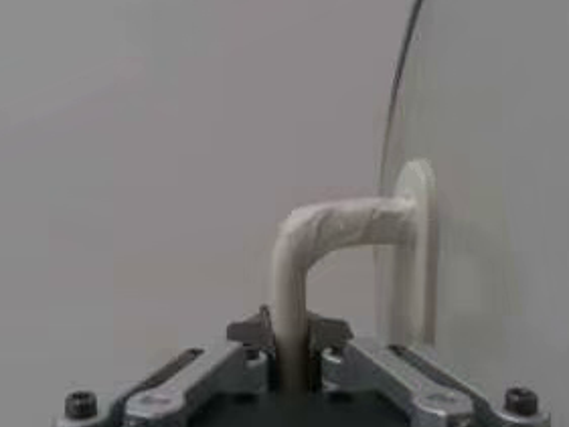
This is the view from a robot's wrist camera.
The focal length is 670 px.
Depth reading at the spot at [353, 162]? No need to be exact.
About 531 millimetres
Report the depth value at the spot at [37, 258]. No need to be exact.
About 536 millimetres
How far is the spot at [231, 61] to the spot at [146, 253]? No need to be exact.
About 171 millimetres
Estimate the camera's range to the spot at [132, 282]. No need to be exact.
About 530 millimetres
camera to the spot at [276, 152] distance pls
No need to be exact.
About 536 millimetres
depth from camera for the spot at [231, 61]
No need to be exact.
About 542 millimetres
Measure the spot at [132, 282] to the spot at [114, 213], straight line. No need to be exact.
About 57 millimetres
